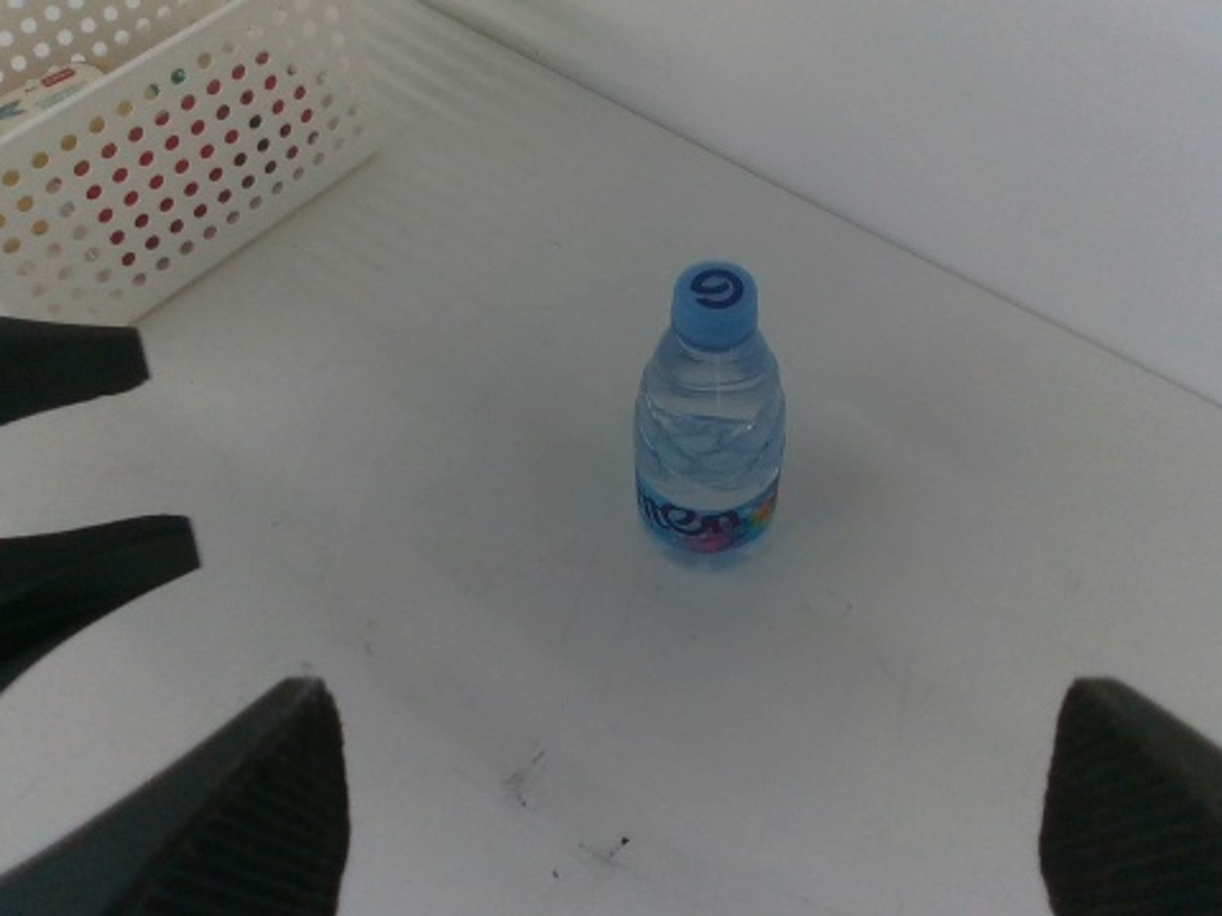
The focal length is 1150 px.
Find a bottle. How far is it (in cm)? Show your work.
Position in the image: (713, 386)
Opposite edges: (636, 414), (784, 414)
Span in pixels = 784 - 636 = 148 px
True span ≈ 6.1 cm
Depth = focal length × true span / span in pixels = 1150 × 6.1 / 148 = 47.4 cm
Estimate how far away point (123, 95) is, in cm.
54.2
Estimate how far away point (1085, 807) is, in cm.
10.8
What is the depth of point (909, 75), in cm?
58.6
